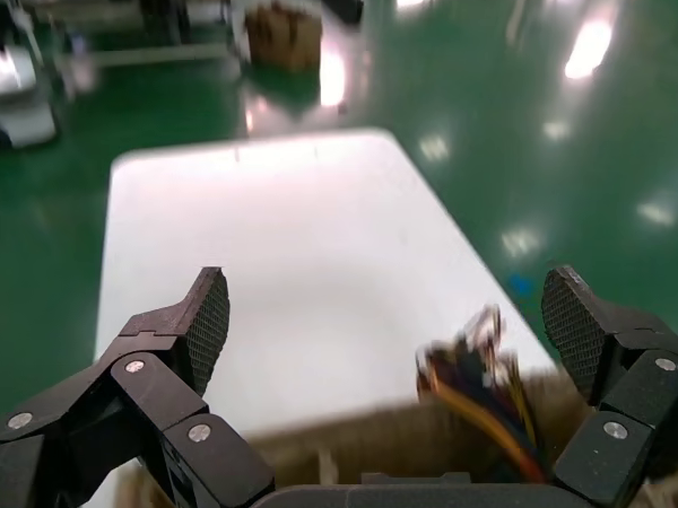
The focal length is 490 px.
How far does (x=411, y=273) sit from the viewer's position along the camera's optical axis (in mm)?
748

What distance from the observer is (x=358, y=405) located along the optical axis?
1.907 feet

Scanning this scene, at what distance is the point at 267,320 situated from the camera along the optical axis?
0.670m

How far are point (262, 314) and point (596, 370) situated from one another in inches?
23.14

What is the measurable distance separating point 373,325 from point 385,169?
1.265 feet

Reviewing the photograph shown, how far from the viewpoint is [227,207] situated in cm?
84.6

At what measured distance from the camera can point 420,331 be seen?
668mm

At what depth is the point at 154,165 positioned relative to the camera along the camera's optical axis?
927 mm

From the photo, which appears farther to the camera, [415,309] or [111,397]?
[415,309]

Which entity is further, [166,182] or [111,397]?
[166,182]

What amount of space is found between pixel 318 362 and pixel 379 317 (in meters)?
0.112

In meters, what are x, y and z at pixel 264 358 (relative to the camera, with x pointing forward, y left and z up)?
(0.625, 0.093, -0.132)

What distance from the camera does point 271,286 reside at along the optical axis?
2.355 feet

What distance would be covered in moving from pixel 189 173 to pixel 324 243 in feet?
1.025

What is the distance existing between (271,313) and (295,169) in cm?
35.4

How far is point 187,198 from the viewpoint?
2.817 ft

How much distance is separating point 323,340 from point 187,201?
0.375 metres

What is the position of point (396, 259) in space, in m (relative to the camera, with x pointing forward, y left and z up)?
(0.770, -0.089, -0.008)

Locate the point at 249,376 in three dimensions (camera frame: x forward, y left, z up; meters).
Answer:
(0.604, 0.109, -0.150)

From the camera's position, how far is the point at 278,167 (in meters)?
0.941

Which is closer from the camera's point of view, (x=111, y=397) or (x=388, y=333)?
(x=111, y=397)
